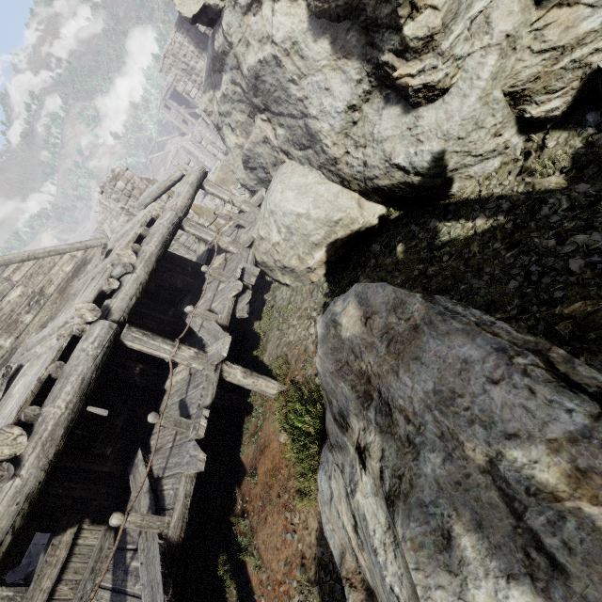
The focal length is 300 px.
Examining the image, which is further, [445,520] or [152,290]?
[152,290]

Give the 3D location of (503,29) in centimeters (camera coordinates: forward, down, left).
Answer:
(419, -378, -282)

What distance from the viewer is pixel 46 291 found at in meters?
7.66

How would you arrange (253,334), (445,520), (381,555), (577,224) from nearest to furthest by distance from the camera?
1. (445,520)
2. (381,555)
3. (577,224)
4. (253,334)

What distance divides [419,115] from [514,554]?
19.6ft

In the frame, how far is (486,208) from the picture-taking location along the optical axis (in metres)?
5.27

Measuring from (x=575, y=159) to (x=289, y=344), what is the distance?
6802 mm

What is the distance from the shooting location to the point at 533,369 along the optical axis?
156 centimetres

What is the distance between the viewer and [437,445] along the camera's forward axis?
1813 millimetres

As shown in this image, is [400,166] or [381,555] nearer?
[381,555]

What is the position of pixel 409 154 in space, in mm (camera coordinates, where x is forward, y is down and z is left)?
(5539, -2692, -1999)

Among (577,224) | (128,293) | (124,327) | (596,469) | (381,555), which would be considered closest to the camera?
(596,469)

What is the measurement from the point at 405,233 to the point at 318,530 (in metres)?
6.00

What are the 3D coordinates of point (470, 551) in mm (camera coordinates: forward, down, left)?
(1384, 1152, -781)

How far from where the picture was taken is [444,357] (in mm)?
1971

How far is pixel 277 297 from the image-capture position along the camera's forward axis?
10.1 m

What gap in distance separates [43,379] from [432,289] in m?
6.85

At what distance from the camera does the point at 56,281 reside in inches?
312

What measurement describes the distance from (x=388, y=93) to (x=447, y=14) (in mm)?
1396

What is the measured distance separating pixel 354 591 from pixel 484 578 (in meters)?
2.13

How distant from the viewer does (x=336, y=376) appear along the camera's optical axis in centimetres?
290

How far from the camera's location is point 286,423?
22.1ft

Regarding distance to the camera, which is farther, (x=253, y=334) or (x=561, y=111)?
(x=253, y=334)
